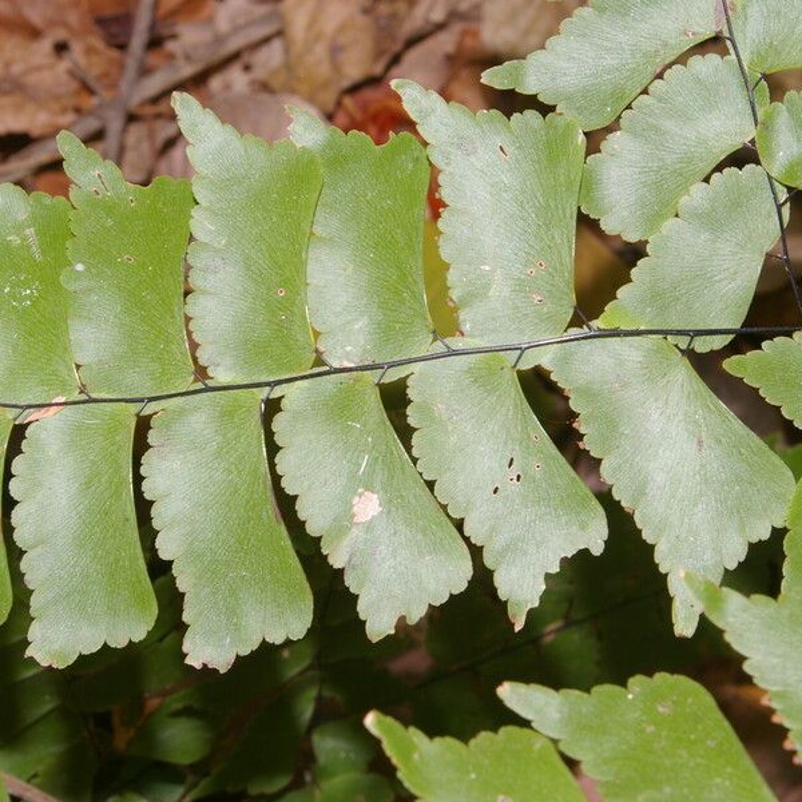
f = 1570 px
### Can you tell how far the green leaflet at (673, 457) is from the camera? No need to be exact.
6 in.

